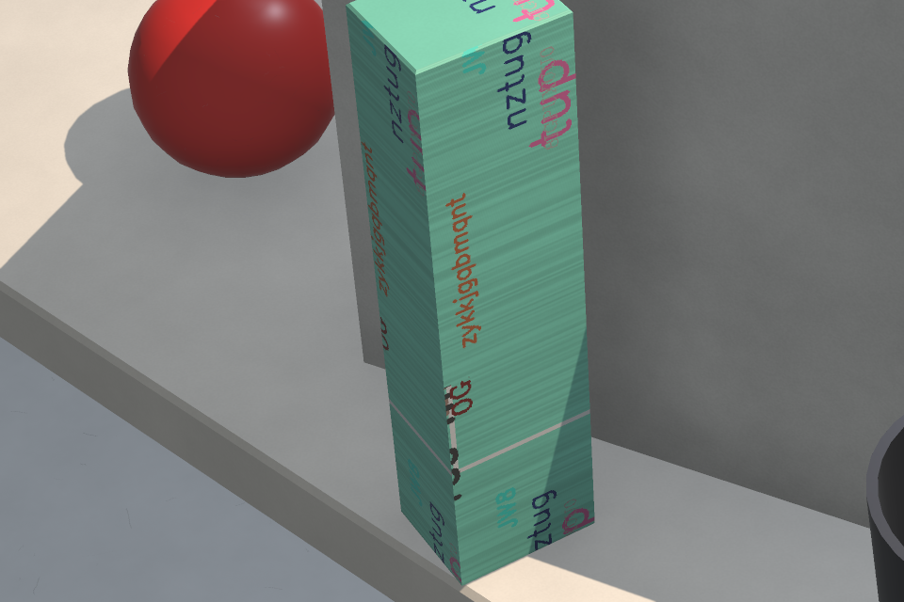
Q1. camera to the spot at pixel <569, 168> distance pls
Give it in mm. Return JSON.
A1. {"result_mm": 747}

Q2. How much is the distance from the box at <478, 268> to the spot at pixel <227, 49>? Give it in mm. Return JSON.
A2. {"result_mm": 215}

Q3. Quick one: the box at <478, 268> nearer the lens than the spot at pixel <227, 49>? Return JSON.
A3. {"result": true}

